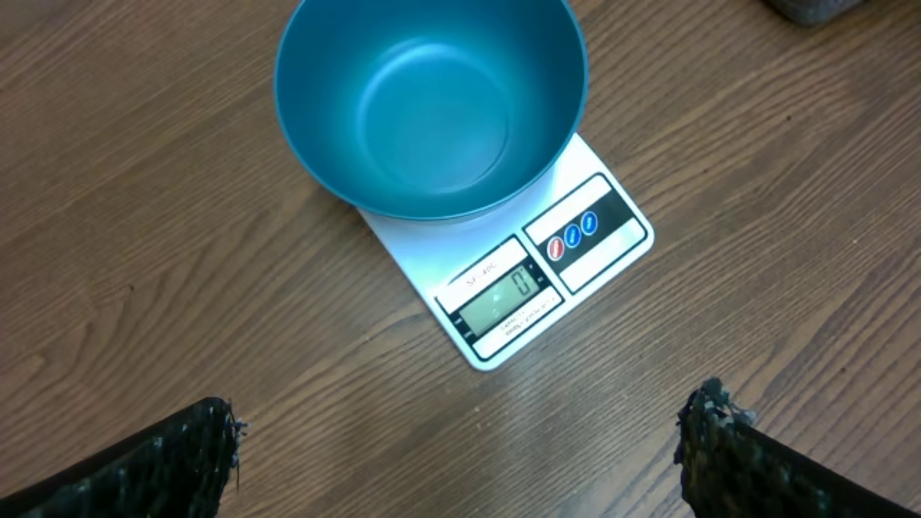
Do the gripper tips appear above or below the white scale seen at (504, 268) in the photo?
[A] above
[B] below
[B]

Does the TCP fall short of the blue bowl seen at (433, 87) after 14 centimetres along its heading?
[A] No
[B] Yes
[B]

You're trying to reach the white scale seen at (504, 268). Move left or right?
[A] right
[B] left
[A]

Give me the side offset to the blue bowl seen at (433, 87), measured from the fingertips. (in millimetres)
Left by 19 millimetres.

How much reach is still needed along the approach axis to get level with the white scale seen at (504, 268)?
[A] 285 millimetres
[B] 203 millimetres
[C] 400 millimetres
[B]

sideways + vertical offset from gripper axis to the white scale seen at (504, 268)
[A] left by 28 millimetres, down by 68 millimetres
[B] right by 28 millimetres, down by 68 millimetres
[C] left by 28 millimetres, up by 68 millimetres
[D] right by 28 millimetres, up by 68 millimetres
[B]

